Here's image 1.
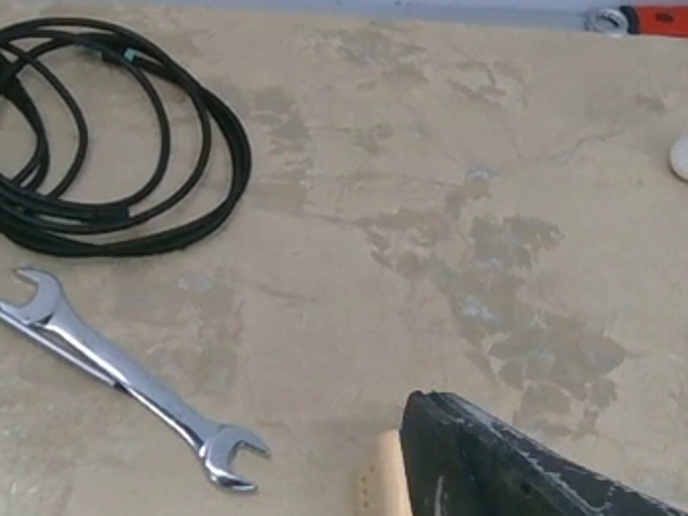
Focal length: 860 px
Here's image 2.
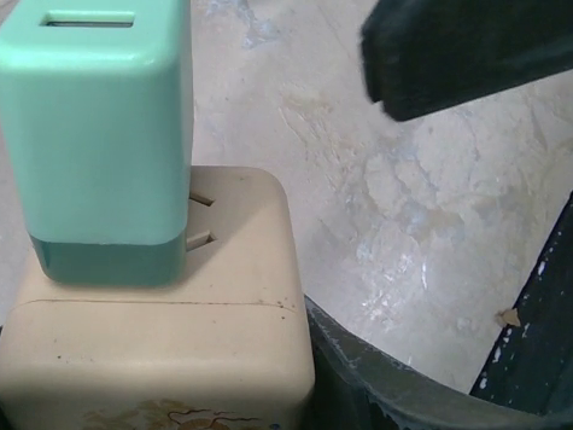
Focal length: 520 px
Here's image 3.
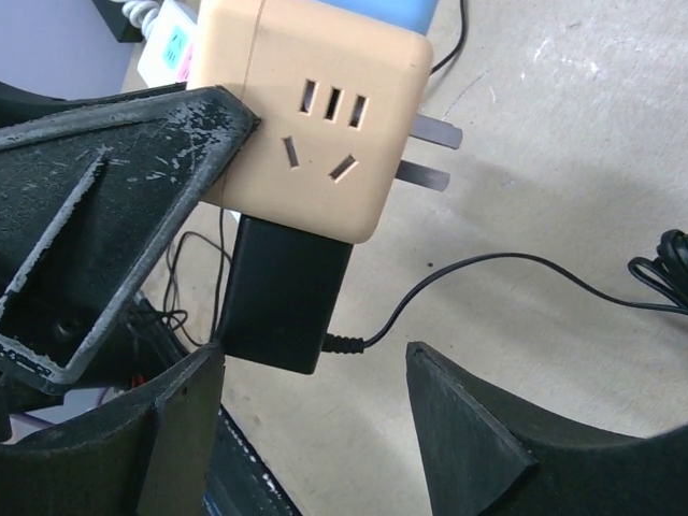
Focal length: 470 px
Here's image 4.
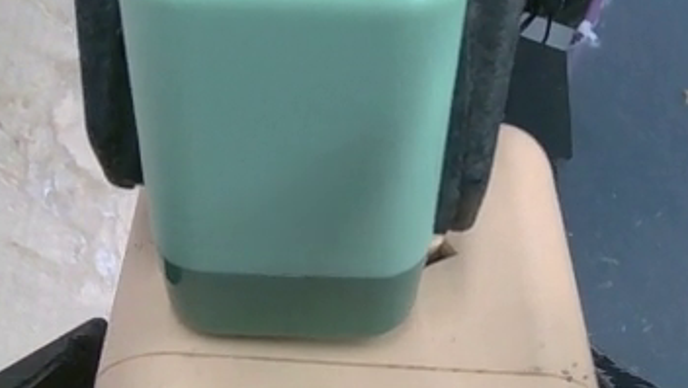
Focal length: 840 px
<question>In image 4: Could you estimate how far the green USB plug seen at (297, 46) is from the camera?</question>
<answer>About 0.061 m.</answer>
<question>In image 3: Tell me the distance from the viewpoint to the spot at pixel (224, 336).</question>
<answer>About 0.136 m.</answer>
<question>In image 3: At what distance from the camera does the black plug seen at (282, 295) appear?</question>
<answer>About 0.135 m.</answer>
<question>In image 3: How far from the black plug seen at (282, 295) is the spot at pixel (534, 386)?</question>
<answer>About 0.140 m.</answer>
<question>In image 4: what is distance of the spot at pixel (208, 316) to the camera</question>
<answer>About 0.087 m.</answer>
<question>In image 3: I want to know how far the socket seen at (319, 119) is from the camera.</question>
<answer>About 0.113 m.</answer>
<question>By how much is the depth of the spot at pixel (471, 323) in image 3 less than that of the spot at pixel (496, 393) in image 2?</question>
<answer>0.113 m.</answer>
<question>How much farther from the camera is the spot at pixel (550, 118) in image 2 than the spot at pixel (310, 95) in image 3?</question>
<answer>0.301 m.</answer>
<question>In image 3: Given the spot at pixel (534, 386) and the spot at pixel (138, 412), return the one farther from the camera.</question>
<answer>The spot at pixel (534, 386).</answer>
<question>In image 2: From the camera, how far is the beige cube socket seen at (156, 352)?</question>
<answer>About 0.083 m.</answer>
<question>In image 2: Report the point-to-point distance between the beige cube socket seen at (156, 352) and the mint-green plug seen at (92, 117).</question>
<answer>About 0.040 m.</answer>
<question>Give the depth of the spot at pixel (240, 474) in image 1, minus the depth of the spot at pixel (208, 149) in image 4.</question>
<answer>0.359 m.</answer>
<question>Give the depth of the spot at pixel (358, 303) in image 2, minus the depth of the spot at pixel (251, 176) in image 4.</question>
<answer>0.273 m.</answer>
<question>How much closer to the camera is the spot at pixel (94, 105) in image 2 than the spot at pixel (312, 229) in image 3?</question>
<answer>0.063 m.</answer>
